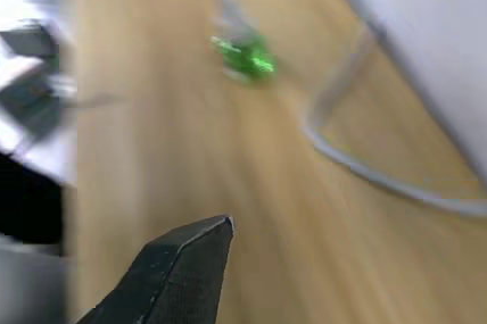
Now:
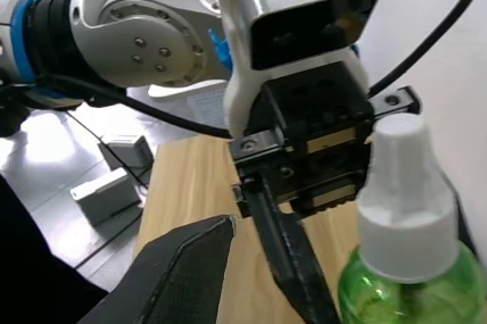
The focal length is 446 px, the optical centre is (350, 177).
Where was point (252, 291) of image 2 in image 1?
[194, 105]
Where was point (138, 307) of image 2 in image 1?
on the gripper
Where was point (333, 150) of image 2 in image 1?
out of view
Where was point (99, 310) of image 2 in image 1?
on the gripper
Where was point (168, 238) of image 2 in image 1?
on the gripper
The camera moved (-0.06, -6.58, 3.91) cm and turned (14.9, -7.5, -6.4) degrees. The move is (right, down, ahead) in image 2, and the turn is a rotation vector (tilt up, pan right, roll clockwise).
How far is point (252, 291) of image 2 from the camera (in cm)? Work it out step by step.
Match in image 1: (194, 105)
Lens distortion: small
Without the rotation = (194, 105) rotated by (-14.9, 7.5, 6.4) degrees = (261, 209)
Shift in y = 209 − 291 = -82 px
Pixels from centre = 209 − 177 = 32 px
Depth = (focal length × move down − pixels from centre × move ahead) / shift = (446 × (-6.58) − 32 × 3.91) / (-82) = (-2934.68 − 125.12) / (-82) = -3059.8 / (-82) = 37.3 cm
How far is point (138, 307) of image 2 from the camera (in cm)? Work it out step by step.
Match in image 1: it moves with the camera, so can't triangulate
Estimated depth ≈ 6.5 cm
